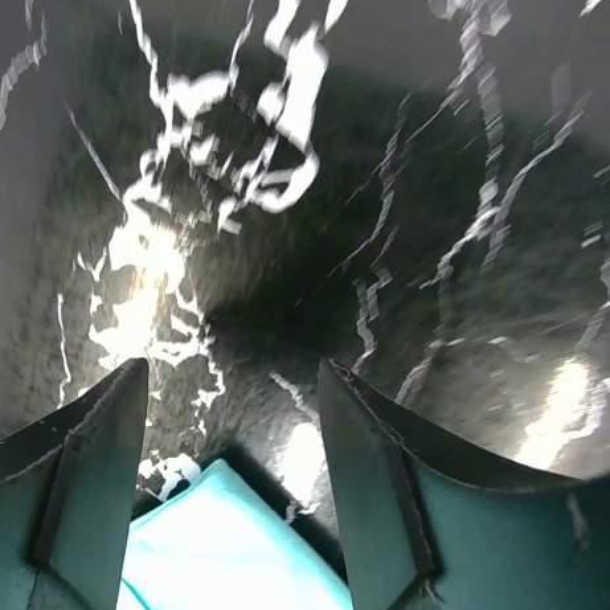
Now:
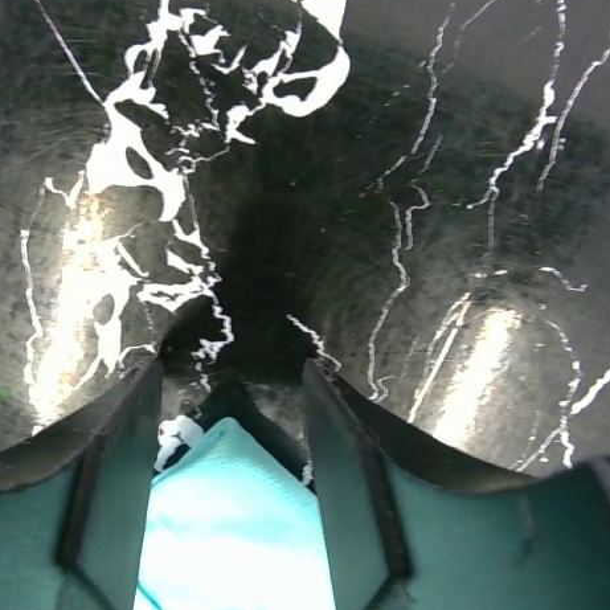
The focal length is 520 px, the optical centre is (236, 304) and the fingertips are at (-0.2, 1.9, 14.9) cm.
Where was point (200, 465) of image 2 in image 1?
[196, 497]
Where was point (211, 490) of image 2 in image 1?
[206, 519]
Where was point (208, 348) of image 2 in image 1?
[204, 398]
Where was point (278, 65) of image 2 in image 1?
[257, 172]
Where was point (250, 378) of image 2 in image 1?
[239, 426]
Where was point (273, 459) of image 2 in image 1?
[260, 499]
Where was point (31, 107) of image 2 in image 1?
[68, 203]
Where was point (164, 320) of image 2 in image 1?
[168, 373]
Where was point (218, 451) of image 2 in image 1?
[213, 487]
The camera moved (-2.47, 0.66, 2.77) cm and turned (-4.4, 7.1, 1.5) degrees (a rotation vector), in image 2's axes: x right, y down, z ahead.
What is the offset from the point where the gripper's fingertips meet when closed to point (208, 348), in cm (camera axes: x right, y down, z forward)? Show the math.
Match in image 1: (204, 398)
Lens distortion: small
Corrected for the turn = (204, 398) rotated by (4.4, -7.1, -1.5) degrees = (141, 360)
Parallax in x = 141 - 208 = -67 px
Pixels from centre = 141 - 236 = -95 px
Depth = (focal length * move right - pixels from centre * move ahead) / parallax = (520 * (-2.47) - (-95) * 2.77) / (-67) = (-1284.4 - (-263.15)) / (-67) = -1021.25 / (-67) = 15.2 cm
Right of the camera = (x - centre x) * depth / focal length = (208 - 236) * 15.2 / 520 = -0.8 cm
Down from the camera = (y - centre y) * depth / focal length = (348 - 304) * 15.2 / 520 = 1.3 cm
Offset = (right, down, depth) - fingertips = (-0.8, 1.3, 15.2) - (-0.2, 1.9, 14.9) = (-0.6, -0.6, 0.3) cm
Would the fingertips close on that exact spot? maybe
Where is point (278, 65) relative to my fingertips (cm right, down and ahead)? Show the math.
Match in image 1: (257, 172)
Lens distortion: small
Corrected for the turn = (257, 172) rotated by (4.4, -7.1, -1.5) degrees = (188, 128)
Parallax in x = 188 - 278 = -90 px
Pixels from centre = 188 - 236 = -48 px
Depth = (focal length * move right - pixels from centre * move ahead) / parallax = (520 * (-2.47) - (-48) * 2.77) / (-90) = (-1284.4 - (-132.96)) / (-90) = -1151.44 / (-90) = 12.8 cm
Right of the camera = (x - centre x) * depth / focal length = (278 - 236) * 12.8 / 520 = 1.0 cm
Down from the camera = (y - centre y) * depth / focal length = (65 - 304) * 12.8 / 520 = -5.9 cm
Offset = (right, down, depth) - fingertips = (1.0, -5.9, 12.8) - (-0.2, 1.9, 14.9) = (1.2, -7.8, -2.1) cm
Would the fingertips close on that exact spot? no
